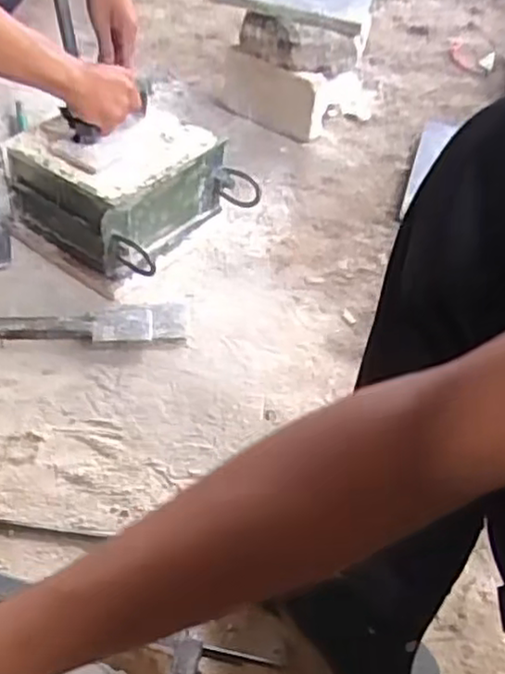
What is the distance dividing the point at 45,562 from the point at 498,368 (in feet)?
1.839

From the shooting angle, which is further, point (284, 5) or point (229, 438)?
point (284, 5)

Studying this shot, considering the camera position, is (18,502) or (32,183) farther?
(32,183)

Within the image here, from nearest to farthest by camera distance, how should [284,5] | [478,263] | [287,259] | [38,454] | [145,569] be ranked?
[145,569] < [478,263] < [38,454] < [287,259] < [284,5]

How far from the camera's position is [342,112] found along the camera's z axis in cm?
137.9

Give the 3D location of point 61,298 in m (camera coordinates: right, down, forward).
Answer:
(-0.275, -0.053, 0.969)

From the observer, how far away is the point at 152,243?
3.376 ft

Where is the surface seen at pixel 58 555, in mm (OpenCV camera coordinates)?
(-218, 245, 708)

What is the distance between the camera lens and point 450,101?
1.438m

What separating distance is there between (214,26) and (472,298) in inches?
48.19

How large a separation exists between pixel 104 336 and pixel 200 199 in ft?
0.925

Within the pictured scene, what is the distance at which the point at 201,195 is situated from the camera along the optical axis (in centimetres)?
107.4

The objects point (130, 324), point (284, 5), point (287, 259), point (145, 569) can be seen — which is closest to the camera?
point (145, 569)

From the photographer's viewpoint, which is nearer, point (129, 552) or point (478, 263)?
point (129, 552)

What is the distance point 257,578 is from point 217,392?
581mm

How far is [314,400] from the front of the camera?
2.868ft

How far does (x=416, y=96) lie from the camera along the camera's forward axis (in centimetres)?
147.3

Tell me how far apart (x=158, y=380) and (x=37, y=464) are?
19.8cm

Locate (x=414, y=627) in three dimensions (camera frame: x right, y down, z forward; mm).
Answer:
(140, 249, 559)

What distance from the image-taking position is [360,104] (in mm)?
1419

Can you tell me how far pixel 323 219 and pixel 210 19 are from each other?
2.055 ft

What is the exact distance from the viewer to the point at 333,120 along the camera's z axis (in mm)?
1351

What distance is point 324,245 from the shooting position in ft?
3.674
